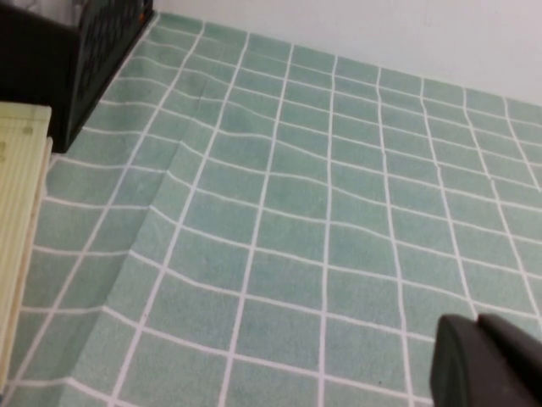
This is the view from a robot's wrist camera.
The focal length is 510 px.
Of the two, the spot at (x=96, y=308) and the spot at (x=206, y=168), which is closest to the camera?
the spot at (x=96, y=308)

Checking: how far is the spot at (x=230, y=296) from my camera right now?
12 inches

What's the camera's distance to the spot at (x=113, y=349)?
10 inches

